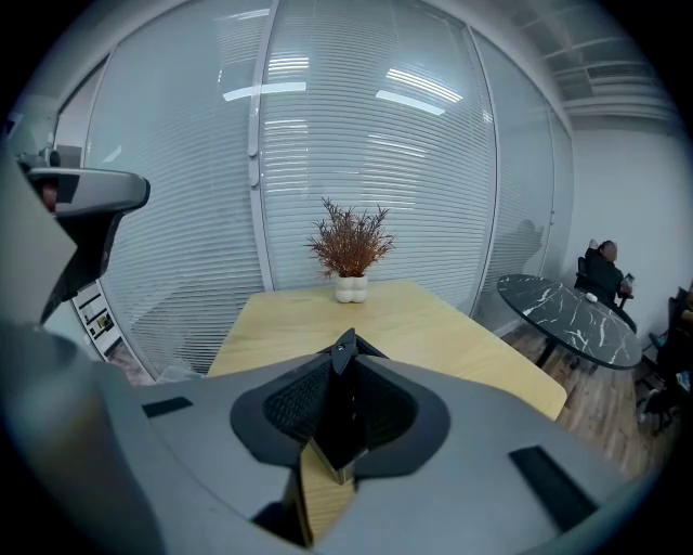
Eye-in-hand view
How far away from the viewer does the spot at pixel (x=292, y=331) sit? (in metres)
0.354 metres
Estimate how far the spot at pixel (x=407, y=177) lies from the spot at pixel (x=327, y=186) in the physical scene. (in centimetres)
30.4 centimetres
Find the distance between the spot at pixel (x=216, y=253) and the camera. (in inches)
19.5 inches
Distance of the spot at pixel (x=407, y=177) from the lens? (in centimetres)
53.9 centimetres
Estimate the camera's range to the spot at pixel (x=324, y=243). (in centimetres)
43.4 centimetres
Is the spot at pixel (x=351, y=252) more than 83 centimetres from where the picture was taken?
No
